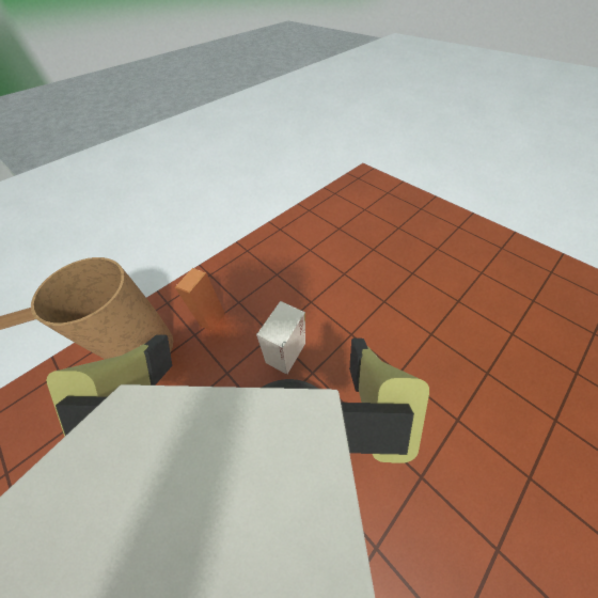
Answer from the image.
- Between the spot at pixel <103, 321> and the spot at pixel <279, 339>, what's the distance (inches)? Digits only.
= 4.1
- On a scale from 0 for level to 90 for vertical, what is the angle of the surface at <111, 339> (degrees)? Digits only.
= 88
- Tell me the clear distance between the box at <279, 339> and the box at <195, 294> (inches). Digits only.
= 2.3
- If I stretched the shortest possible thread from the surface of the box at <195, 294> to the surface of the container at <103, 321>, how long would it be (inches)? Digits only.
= 0.8
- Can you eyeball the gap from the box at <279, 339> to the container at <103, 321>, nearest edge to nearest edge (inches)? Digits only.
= 3.1
